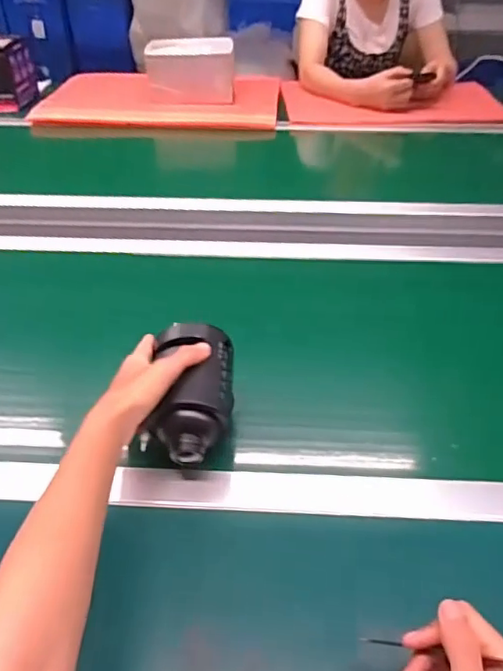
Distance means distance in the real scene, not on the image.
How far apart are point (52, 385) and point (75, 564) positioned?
1.123 ft

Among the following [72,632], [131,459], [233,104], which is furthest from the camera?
[233,104]

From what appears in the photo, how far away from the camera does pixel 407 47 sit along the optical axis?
160.7 cm

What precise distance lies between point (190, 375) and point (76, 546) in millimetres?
194

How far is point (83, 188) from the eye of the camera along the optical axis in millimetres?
1501

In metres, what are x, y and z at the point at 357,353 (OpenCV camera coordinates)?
(0.130, 0.024, 0.680)

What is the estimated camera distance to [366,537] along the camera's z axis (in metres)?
0.473

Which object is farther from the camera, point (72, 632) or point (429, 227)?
point (429, 227)

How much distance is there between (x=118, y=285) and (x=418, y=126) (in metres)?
0.939

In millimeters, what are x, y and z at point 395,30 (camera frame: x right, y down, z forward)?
(383, -809, 1531)

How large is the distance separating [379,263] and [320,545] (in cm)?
36.4

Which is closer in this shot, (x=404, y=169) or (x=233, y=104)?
(x=233, y=104)

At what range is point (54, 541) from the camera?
0.311 metres

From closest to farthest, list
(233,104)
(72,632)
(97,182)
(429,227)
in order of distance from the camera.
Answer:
(72,632) < (429,227) < (233,104) < (97,182)

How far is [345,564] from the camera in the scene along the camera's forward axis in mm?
466

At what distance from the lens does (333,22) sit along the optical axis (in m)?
1.537

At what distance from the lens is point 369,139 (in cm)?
162.9

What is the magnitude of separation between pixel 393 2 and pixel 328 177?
461 mm

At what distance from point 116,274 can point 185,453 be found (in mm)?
267

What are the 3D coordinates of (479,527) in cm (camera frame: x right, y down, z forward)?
(20.3, 17.1, 48.0)

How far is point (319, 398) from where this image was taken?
26.58 inches

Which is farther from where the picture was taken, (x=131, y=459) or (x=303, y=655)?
(x=131, y=459)

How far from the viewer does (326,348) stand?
68.2 cm
